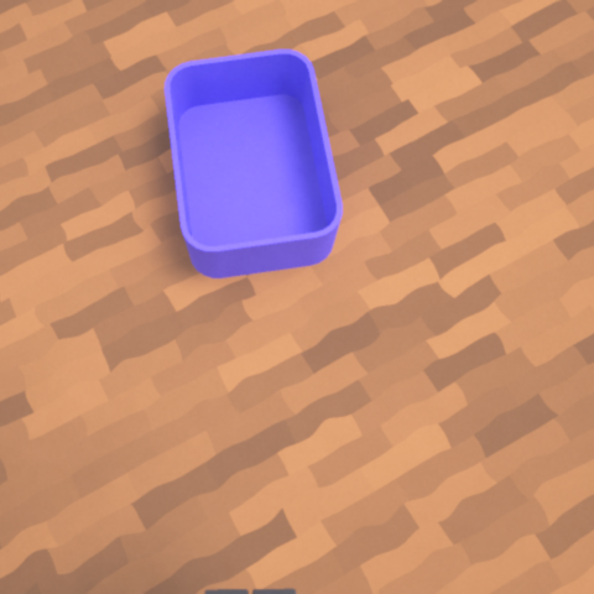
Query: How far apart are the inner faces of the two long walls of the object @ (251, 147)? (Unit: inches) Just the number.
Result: 1.9
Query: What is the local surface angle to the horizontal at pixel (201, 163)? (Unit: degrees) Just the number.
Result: 0
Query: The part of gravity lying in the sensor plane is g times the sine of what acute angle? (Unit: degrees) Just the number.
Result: 18
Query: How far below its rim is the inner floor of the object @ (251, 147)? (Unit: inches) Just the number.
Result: 0.9
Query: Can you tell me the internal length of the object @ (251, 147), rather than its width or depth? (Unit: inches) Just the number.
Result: 2.6
